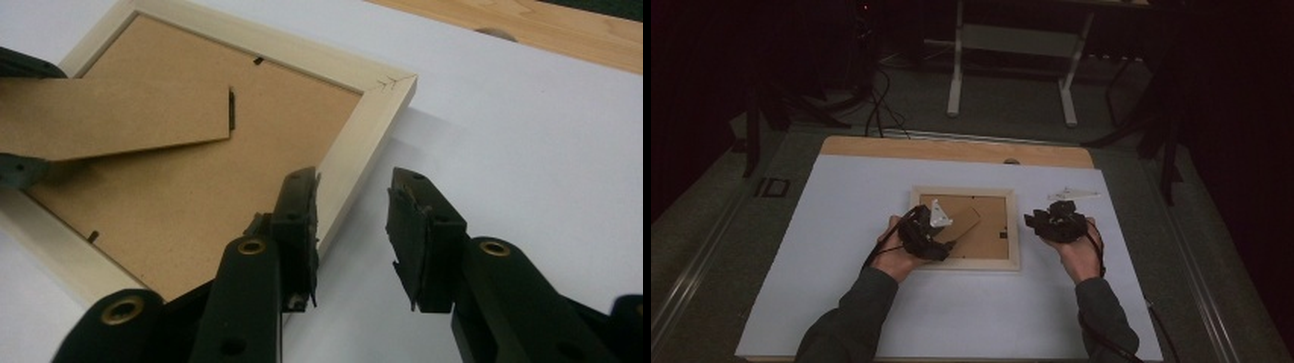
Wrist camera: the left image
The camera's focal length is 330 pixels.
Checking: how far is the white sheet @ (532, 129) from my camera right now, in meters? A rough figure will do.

0.23 m

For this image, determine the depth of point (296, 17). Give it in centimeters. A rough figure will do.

32 cm

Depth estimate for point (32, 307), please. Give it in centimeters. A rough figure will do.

19 cm

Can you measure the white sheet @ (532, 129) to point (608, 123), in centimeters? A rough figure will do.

5 cm

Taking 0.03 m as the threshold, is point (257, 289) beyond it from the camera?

yes

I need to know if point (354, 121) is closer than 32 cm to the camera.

yes

